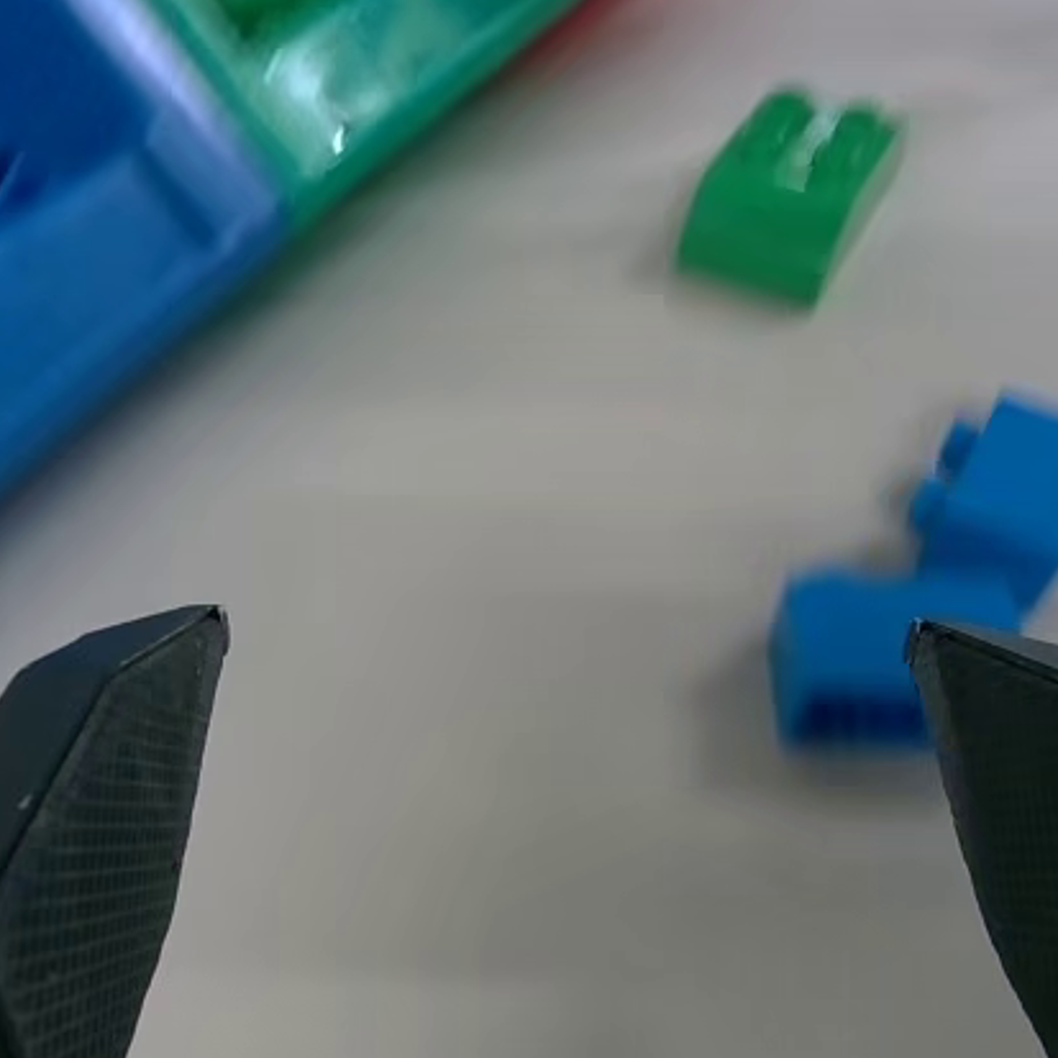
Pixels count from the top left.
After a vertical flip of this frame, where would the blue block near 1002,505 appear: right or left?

right

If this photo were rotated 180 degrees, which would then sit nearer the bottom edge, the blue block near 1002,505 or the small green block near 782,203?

the small green block

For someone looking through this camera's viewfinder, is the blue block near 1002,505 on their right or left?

right

